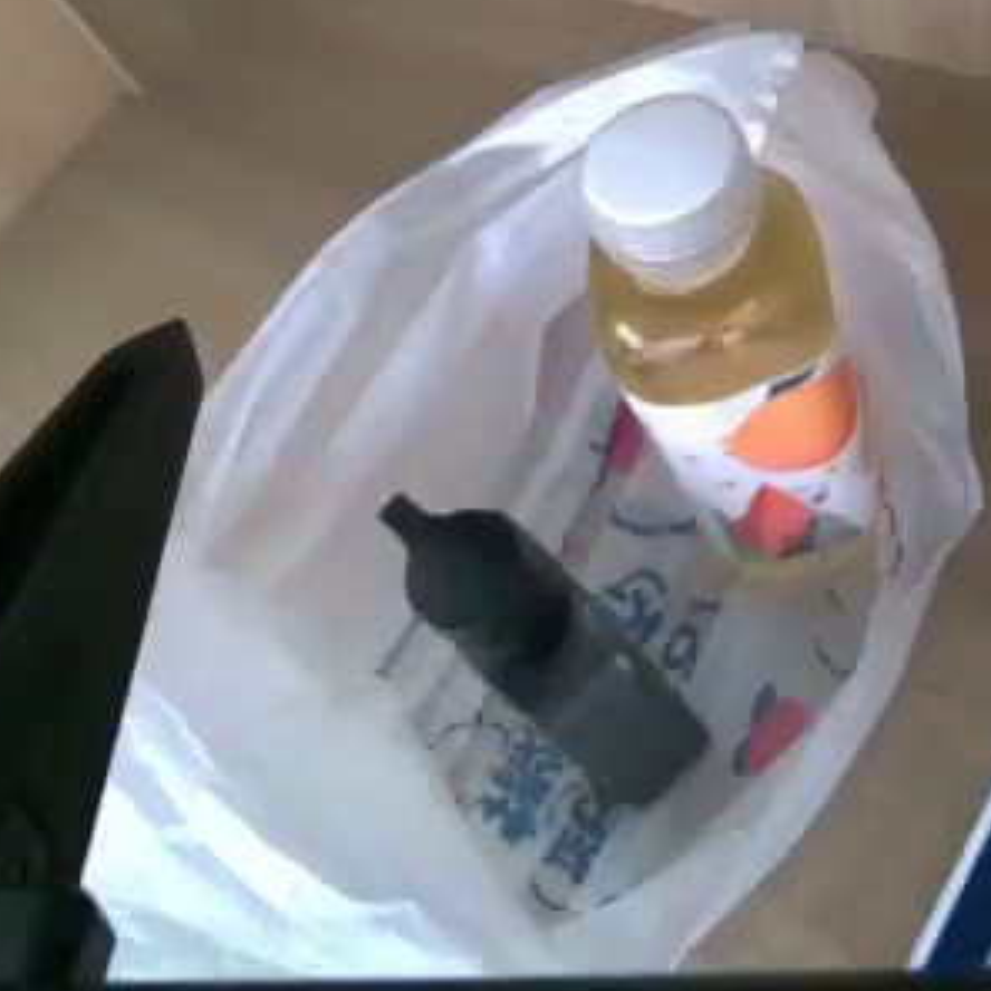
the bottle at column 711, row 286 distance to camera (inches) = 10.3
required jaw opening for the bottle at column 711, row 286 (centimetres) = 5.8
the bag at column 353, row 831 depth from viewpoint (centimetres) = 29.2
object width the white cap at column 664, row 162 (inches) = 1.5
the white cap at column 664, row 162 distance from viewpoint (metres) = 0.251
